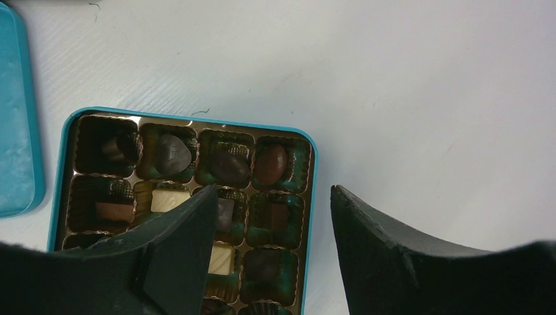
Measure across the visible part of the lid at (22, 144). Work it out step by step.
True size ~ 16.7 cm
Edge pixels: (22, 21), (22, 212)
Size in the image = 212 - 21 = 191 px
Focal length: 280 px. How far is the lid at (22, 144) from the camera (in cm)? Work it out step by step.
Depth = focal length * true size / size in the image = 280 * 16.7 / 191 = 24.5 cm
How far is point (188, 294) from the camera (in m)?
0.099
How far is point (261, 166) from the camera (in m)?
0.219
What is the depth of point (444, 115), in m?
0.277
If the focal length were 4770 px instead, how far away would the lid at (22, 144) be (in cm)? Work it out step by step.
Depth = focal length * true size / size in the image = 4770 * 16.7 / 191 = 417.1 cm
